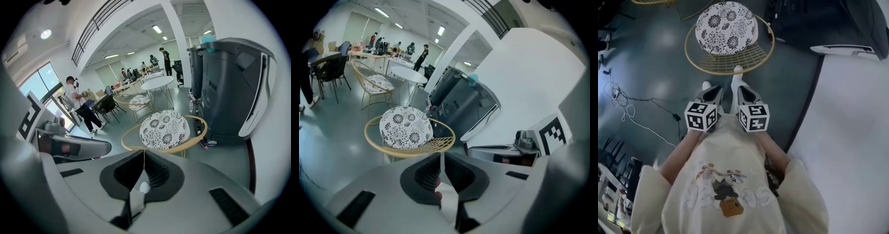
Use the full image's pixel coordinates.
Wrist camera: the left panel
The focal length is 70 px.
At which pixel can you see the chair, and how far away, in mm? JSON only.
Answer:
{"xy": [163, 127], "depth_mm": 580}

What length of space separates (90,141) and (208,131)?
880 millimetres

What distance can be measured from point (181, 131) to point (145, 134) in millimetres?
287

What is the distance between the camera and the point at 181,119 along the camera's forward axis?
541 millimetres

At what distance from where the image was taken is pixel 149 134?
56.3 centimetres

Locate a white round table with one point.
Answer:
[157,83]

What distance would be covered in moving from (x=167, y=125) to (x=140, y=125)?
0.239 meters

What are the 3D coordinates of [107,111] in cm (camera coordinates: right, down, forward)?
(-82.2, -9.7, 135.0)

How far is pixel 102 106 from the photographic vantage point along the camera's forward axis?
1230 mm

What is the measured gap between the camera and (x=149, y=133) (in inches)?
22.58

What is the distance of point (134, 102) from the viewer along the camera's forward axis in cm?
105.0

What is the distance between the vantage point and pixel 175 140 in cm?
44.6

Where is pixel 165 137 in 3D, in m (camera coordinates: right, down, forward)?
(0.151, 0.167, 0.501)

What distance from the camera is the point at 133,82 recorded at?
7.311 feet

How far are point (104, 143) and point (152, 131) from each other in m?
0.504

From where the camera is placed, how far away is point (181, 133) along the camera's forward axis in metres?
0.463
